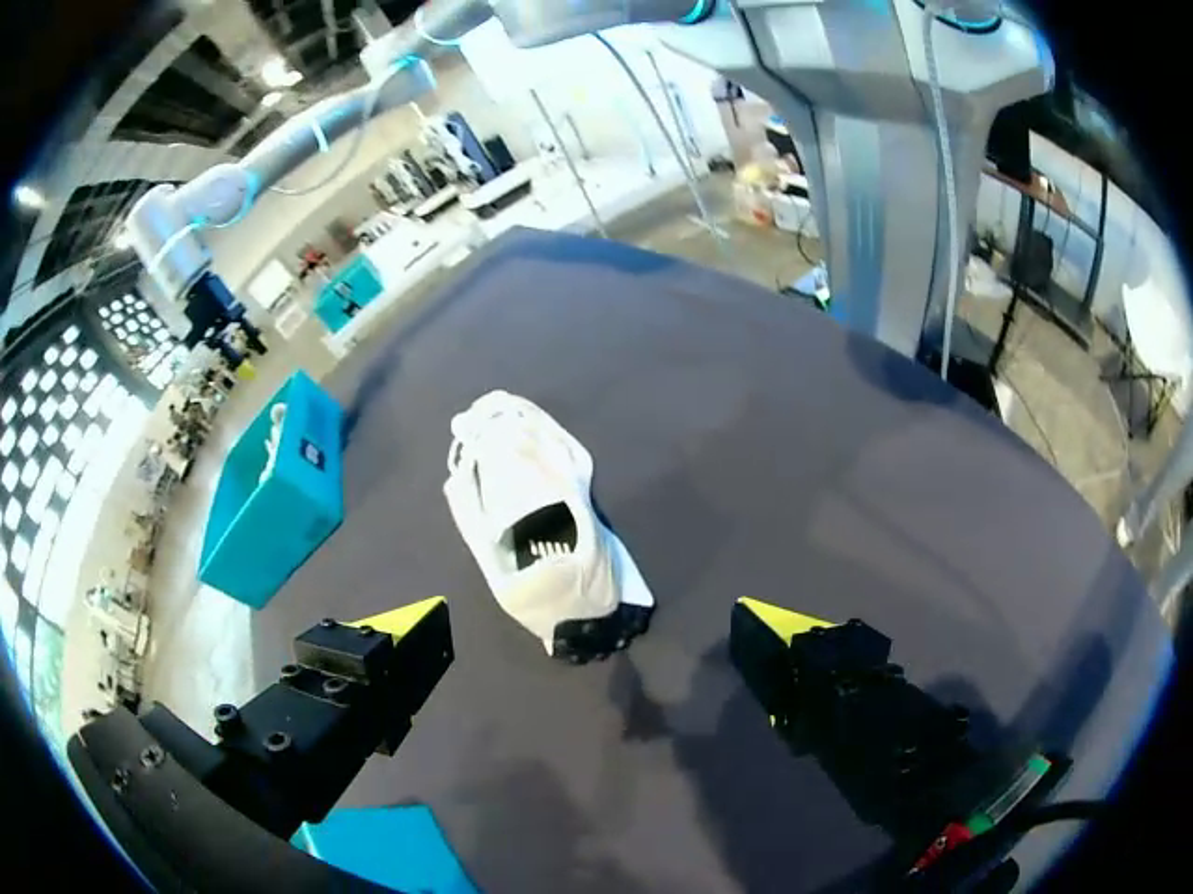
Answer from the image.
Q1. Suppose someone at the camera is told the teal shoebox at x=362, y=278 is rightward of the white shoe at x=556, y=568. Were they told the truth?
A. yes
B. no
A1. B

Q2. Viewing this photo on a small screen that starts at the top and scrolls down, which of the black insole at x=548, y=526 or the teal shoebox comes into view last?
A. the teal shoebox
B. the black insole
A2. B

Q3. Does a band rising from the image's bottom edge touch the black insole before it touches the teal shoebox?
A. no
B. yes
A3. B

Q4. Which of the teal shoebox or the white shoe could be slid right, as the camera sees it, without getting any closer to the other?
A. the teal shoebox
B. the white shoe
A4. B

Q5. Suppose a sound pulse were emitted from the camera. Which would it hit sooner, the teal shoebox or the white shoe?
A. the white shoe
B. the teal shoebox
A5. A

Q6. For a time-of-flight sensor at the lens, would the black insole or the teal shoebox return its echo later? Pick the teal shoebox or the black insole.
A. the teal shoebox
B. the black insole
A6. A

